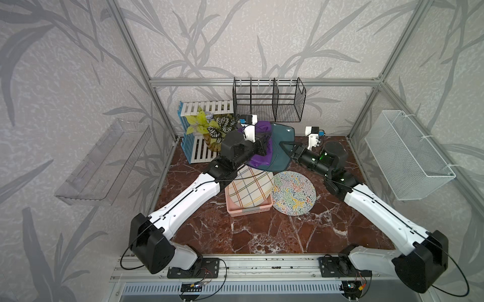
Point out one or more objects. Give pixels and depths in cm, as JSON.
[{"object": "colourful mosaic round plate", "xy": [294, 193], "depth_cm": 95.9}, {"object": "blue white slatted crate", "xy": [193, 146], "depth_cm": 115.2}]
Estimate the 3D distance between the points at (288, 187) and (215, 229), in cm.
41.9
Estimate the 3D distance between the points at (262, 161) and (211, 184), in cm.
22.2
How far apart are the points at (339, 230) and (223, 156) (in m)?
0.667
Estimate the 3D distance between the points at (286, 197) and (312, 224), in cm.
16.9
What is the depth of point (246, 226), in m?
0.862
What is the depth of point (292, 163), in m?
0.673
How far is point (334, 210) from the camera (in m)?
0.912
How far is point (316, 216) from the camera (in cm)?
88.9
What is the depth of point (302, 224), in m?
0.867
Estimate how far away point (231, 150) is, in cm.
51.2
